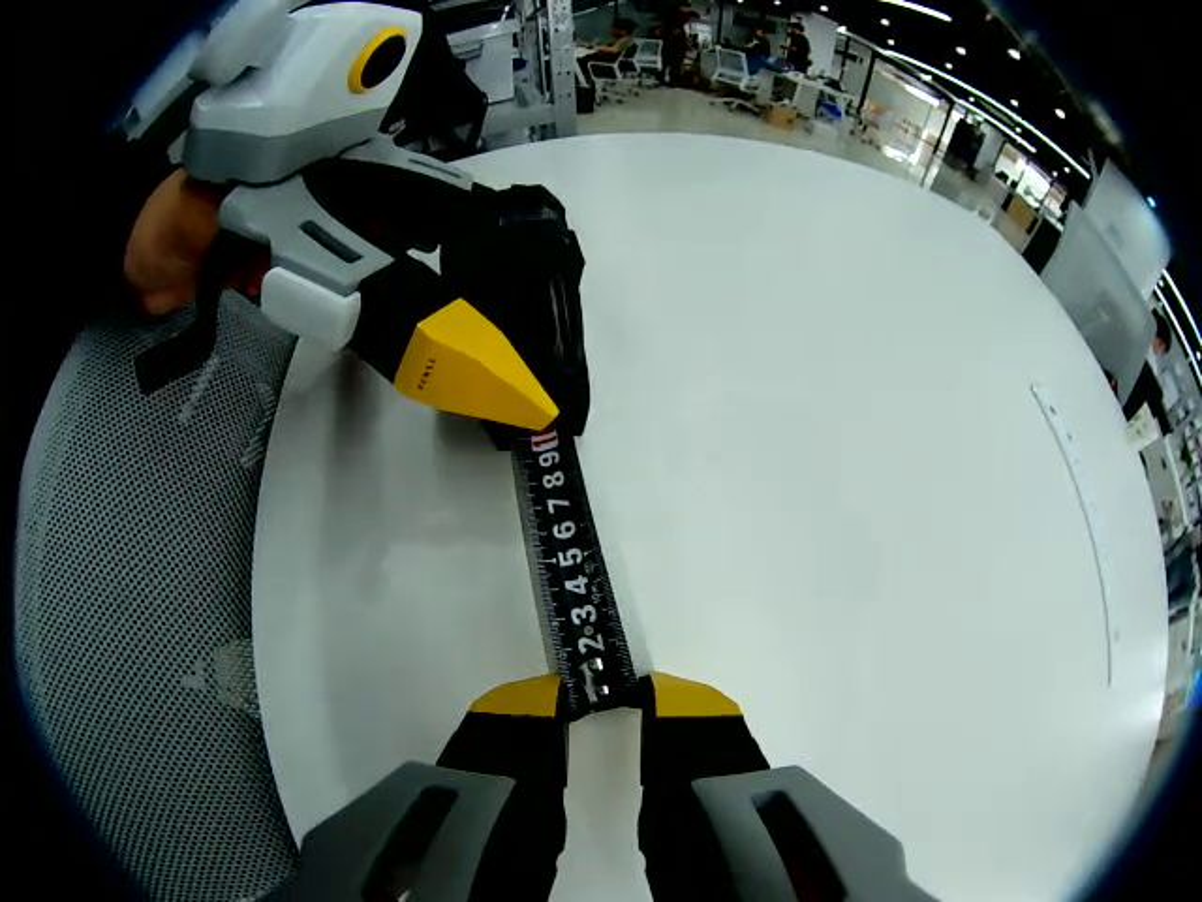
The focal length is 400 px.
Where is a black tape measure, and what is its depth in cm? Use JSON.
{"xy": [573, 590], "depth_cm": 11.6}
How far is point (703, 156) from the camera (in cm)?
30.8
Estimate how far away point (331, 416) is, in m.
0.172
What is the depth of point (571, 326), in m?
0.126
